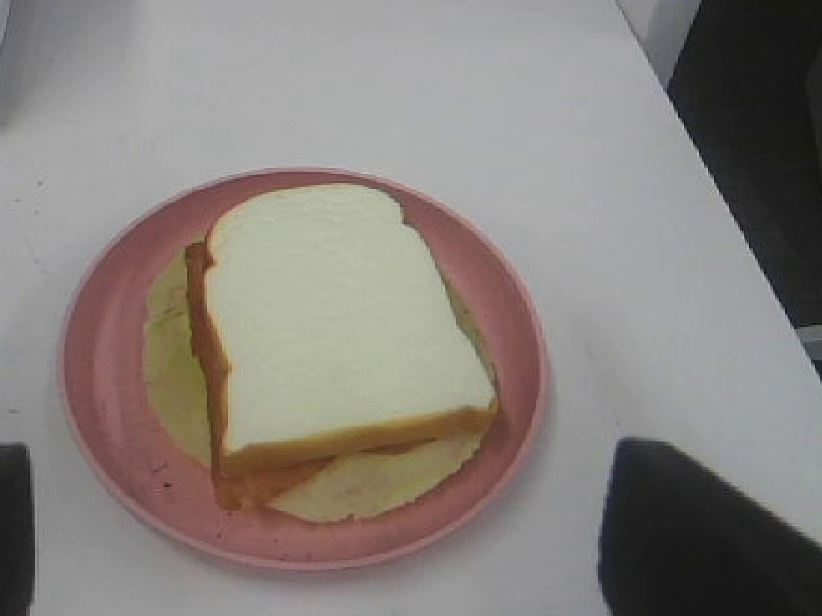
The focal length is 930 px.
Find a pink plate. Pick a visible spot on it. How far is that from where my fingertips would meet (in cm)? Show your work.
Where the fingertips would meet: pixel (321, 509), depth ≈ 12.0 cm
Pink plate: pixel (139, 462), depth ≈ 38.2 cm
Forward = object depth - fingertip depth = 38.2 - 12.0 = 26.2 cm
Right of the fingertips ≈ -7.4 cm
Down from the fingertips ≈ 4.9 cm
Total distance = sqrt(forward^2 + right^2 + down^2) = sqrt(26.2^2 + (-7.4)^2 + 4.9^2) = 27.7 cm
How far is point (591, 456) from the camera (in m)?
0.397
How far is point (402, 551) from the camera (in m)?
0.343
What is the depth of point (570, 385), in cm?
42.0
